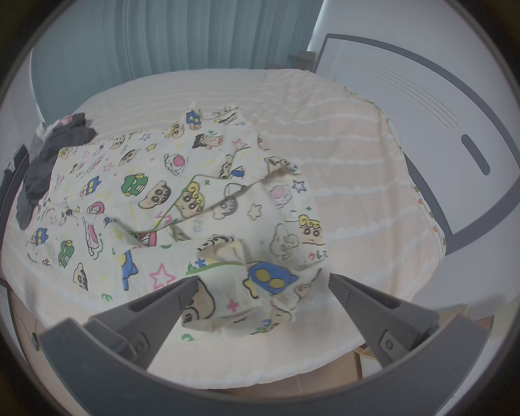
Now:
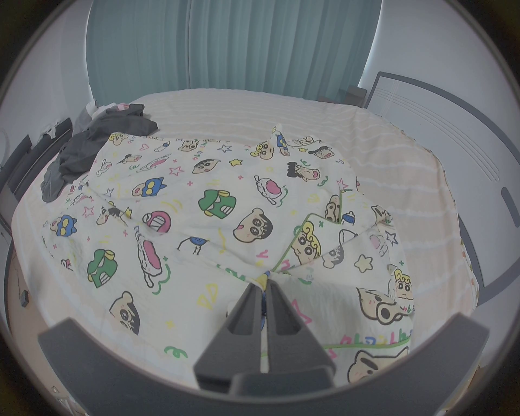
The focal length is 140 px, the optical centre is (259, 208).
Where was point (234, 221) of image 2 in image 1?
[143, 195]
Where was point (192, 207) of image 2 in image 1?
[117, 193]
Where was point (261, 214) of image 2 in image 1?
[163, 185]
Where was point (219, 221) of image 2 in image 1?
[134, 198]
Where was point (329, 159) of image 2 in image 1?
[230, 123]
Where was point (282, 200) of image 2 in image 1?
[183, 169]
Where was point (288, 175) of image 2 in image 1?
[193, 146]
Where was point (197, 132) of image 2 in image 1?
[126, 127]
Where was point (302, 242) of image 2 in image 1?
[187, 200]
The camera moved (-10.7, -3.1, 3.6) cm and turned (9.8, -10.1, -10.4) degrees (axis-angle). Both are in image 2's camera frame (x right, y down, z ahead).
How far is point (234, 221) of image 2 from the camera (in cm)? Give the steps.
Match in image 1: (143, 195)
Lens distortion: too large to triangulate
Depth ≈ 16.8 cm
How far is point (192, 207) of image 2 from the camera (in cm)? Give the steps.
Match in image 1: (117, 193)
Lens distortion: too large to triangulate
Depth ≈ 17.2 cm
